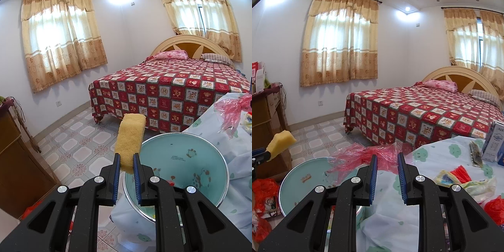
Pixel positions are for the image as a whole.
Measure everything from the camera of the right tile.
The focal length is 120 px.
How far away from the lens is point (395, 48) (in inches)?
95.79

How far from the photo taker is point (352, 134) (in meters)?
1.66

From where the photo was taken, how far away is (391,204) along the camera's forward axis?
0.18 meters

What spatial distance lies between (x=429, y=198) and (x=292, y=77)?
2.14 meters

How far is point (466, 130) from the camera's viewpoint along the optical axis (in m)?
0.47

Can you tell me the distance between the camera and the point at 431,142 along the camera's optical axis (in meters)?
0.64

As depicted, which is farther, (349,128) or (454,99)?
(349,128)

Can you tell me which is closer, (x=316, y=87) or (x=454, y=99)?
(x=454, y=99)

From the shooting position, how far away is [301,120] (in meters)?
1.81

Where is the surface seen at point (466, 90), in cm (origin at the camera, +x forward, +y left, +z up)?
(184.5, -175.0, 73.0)

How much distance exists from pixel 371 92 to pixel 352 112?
1.053 ft

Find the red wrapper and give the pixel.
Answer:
(368, 157)

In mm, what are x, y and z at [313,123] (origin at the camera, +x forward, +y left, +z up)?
(1963, 1183, 50)

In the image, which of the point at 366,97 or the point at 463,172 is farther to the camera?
the point at 366,97

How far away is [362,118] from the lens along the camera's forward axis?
123.2 centimetres

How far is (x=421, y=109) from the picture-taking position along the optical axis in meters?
0.73

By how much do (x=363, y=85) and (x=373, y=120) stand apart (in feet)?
5.01

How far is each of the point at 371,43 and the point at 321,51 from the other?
1031 mm
